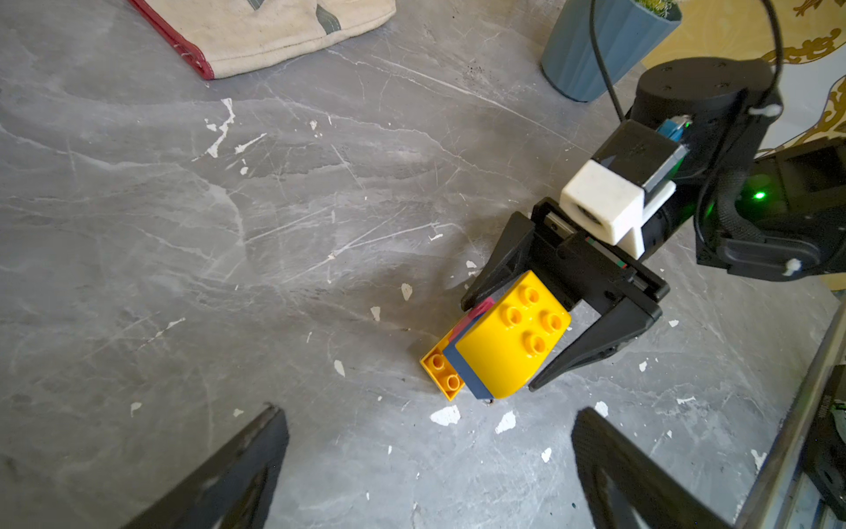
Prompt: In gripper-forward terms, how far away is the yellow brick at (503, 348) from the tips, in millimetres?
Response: 53 millimetres

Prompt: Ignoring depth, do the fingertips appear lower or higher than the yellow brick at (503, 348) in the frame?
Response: lower

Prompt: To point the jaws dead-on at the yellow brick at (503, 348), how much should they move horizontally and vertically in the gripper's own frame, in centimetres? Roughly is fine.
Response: right 4 centimetres and down 2 centimetres

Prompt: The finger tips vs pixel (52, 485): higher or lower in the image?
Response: higher

